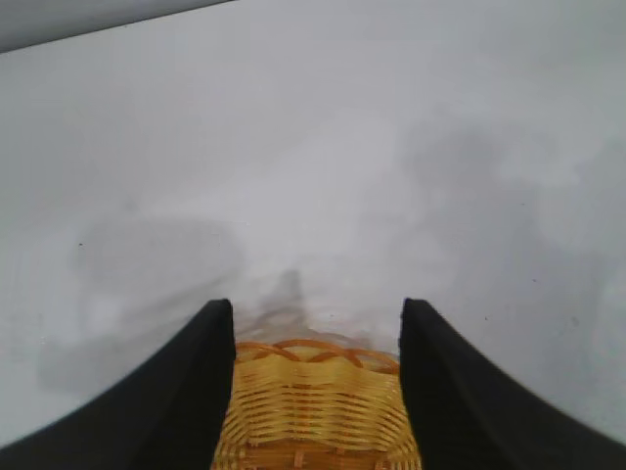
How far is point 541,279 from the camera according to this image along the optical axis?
272 millimetres

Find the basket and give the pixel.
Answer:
(313, 411)

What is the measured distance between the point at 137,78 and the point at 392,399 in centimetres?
23.0

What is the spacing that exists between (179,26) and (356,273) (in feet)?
0.632

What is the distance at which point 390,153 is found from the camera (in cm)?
28.5

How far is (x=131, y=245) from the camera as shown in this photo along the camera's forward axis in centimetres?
25.4

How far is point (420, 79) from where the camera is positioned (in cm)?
30.7

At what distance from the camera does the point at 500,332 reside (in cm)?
26.4

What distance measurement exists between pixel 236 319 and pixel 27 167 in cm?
13.7

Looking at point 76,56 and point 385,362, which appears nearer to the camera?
point 385,362

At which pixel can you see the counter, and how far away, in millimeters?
(313, 146), 283 millimeters

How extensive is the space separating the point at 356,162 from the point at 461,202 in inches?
2.41

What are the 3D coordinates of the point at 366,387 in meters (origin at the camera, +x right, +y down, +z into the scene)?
(0.023, 0.081, 0.248)

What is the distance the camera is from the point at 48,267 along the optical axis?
0.245m

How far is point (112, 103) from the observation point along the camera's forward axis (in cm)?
29.3

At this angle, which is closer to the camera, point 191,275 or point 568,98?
point 191,275

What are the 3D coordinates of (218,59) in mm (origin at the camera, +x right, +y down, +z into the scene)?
(-61, -99, 310)

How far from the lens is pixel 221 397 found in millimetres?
109
